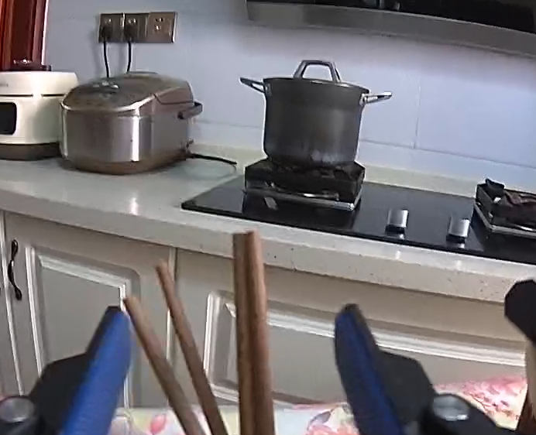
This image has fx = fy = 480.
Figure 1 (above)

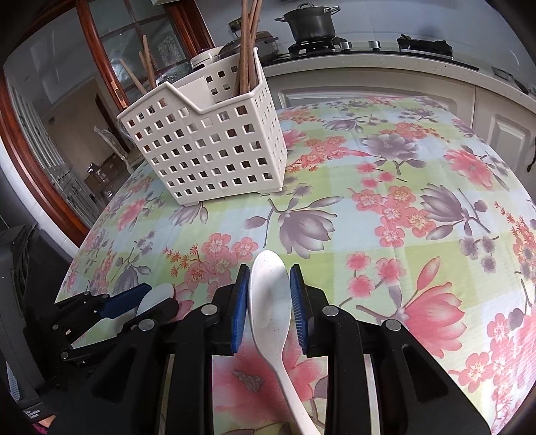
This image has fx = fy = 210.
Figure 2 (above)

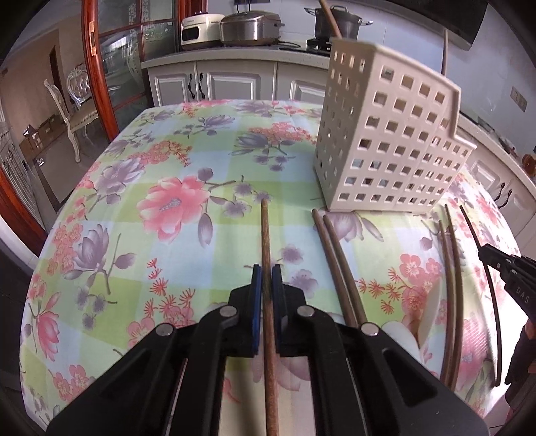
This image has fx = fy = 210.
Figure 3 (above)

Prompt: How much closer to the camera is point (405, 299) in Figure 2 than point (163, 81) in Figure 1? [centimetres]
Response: 94.8 centimetres

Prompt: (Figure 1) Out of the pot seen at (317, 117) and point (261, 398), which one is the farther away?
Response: the pot seen at (317, 117)

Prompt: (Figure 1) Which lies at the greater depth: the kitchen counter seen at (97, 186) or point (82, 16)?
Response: point (82, 16)

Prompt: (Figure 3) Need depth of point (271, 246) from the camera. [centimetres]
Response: 16.6 centimetres

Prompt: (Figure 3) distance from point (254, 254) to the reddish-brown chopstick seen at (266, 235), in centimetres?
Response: 1.8 centimetres

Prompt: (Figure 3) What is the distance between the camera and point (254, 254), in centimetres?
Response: 16.0 centimetres

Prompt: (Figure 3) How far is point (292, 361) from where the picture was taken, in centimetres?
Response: 11.1 centimetres

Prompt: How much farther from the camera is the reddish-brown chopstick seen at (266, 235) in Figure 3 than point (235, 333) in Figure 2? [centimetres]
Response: 8.7 centimetres

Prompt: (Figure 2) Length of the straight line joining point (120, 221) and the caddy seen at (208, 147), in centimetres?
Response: 26.4 centimetres

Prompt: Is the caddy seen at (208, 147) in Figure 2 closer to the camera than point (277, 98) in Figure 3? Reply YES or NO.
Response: YES

